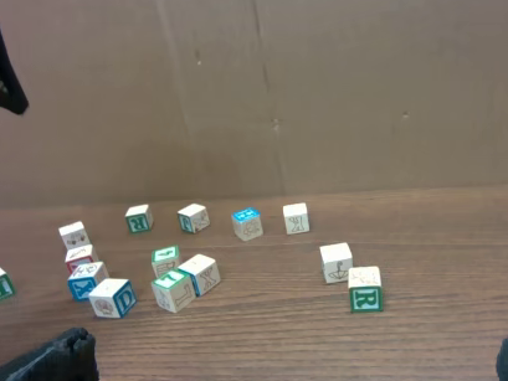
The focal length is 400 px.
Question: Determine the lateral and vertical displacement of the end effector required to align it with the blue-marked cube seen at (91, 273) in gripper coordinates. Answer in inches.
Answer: The in-plane displacement from the gripper axis to the blue-marked cube seen at (91, 273) amounts to 9.7 in to the left and 7.5 in down.

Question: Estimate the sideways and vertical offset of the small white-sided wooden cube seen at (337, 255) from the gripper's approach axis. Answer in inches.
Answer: Move the gripper 1.2 in to the right and 6.0 in down.

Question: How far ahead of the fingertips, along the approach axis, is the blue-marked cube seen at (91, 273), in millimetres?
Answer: 305 mm more.

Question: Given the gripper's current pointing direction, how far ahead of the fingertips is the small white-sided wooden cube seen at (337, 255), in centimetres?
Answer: That'd be 28.7 cm.

